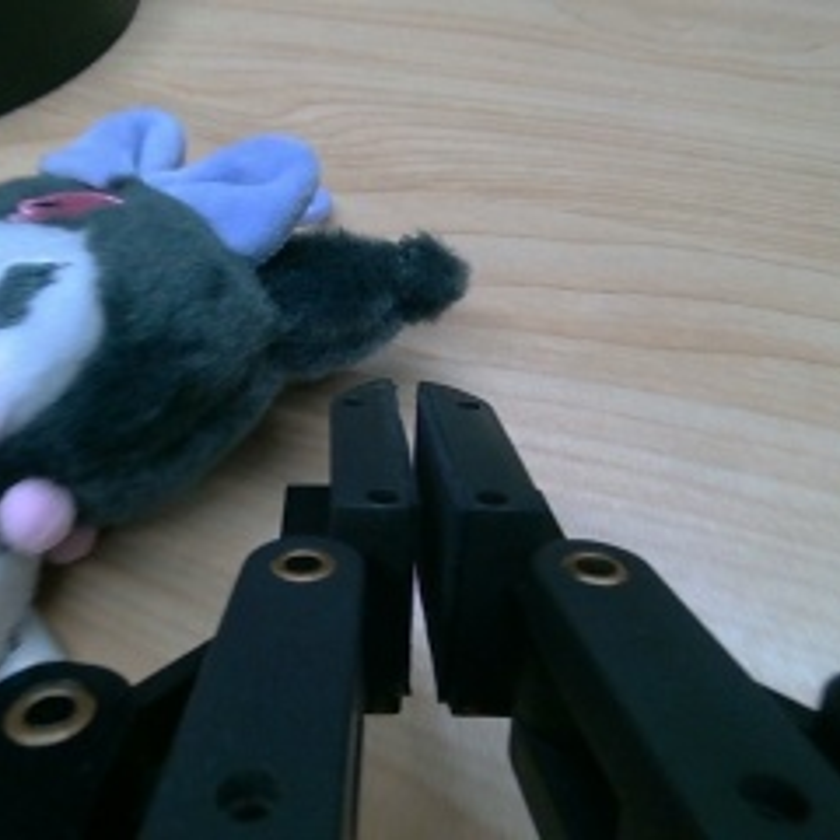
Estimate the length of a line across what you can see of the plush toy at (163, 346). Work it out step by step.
Actual size ≈ 5.6 cm
Edge pixels: (42, 172), (231, 445)
Size in the image = √((231 - 42)² + (445 - 172)²) = 332 px
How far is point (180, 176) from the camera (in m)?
0.134
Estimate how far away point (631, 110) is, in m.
0.204
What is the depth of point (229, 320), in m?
0.115
